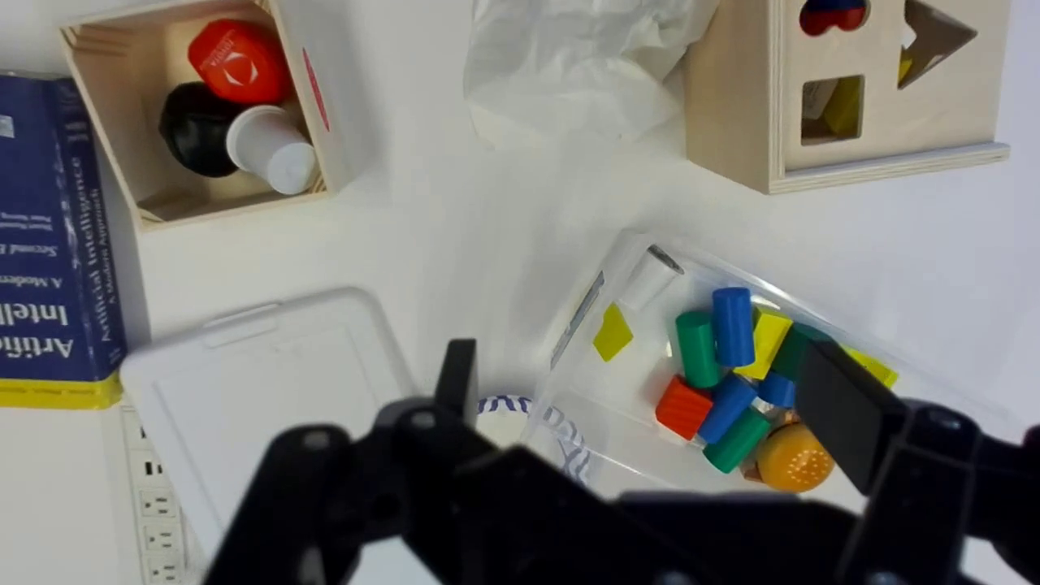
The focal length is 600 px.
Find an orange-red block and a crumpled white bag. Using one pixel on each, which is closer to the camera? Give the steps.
Orange-red block: pixel (683, 407), depth: about 51.2 cm
Crumpled white bag: pixel (586, 72), depth: about 38.8 cm
Depths: 38.8 < 51.2
Answer: crumpled white bag
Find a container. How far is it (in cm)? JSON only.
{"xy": [606, 419], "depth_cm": 54.1}
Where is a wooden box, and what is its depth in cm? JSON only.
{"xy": [118, 117], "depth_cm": 38.8}
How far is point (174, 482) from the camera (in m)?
0.50
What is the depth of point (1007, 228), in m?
0.50
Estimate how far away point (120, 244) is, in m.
0.46
